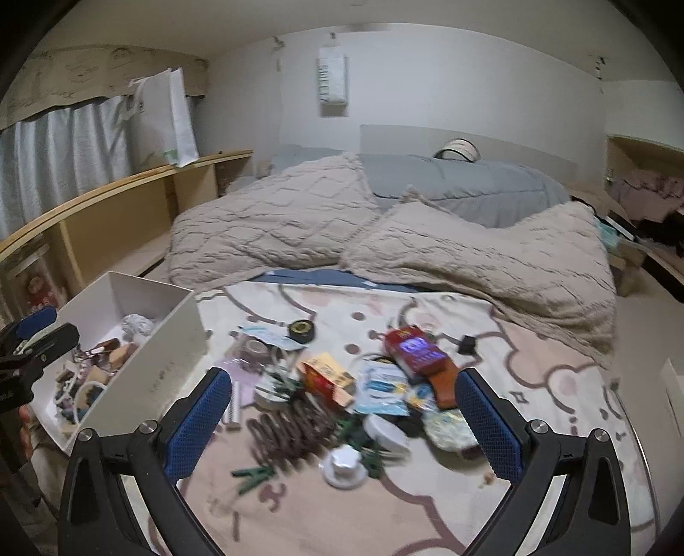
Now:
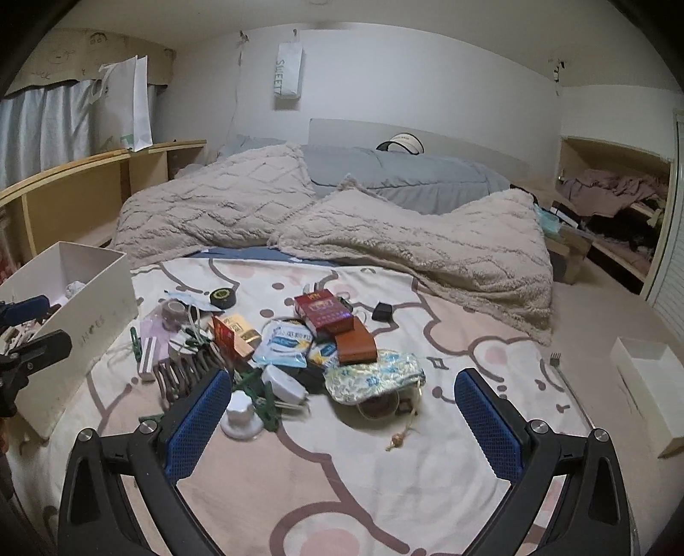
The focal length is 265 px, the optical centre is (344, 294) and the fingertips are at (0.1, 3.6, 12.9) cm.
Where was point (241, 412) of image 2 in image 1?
[351, 467]
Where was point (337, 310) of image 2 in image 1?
[431, 351]
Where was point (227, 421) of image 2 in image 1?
[333, 474]
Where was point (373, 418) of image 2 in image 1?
[469, 460]
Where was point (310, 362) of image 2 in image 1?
[409, 406]
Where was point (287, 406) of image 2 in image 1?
[391, 455]
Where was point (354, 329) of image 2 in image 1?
[446, 368]
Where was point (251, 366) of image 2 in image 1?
[349, 413]
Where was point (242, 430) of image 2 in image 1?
[347, 481]
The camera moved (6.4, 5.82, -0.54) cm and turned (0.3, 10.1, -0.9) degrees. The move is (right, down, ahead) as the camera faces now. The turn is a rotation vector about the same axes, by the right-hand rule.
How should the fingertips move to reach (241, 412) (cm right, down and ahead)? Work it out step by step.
Match in image 1: (351, 467)
Lens distortion: too large to triangulate
Depth ≈ 22.3 cm
Right of the camera ≈ -9.9 cm
Down from the camera ≈ 11.3 cm
Offset = (right, down, depth) - fingertips = (-9.9, 11.3, 22.3) - (0.1, 3.6, 12.9) = (-10.0, 7.7, 9.4) cm
Between the fingers? no
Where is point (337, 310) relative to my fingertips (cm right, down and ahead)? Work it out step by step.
Match in image 1: (431, 351)
Lens distortion: too large to triangulate
Depth ≈ 36.0 cm
Right of the camera = (x - centre x) × depth / focal length = (337 - 344) × 36.0 / 265 = -1.0 cm
Down from the camera = (y - centre y) × depth / focal length = (310 - 294) × 36.0 / 265 = 2.2 cm
Offset = (right, down, depth) - fingertips = (-1.0, 2.2, 36.0) - (0.1, 3.6, 12.9) = (-1.1, -1.4, 23.1) cm
Between the fingers? no
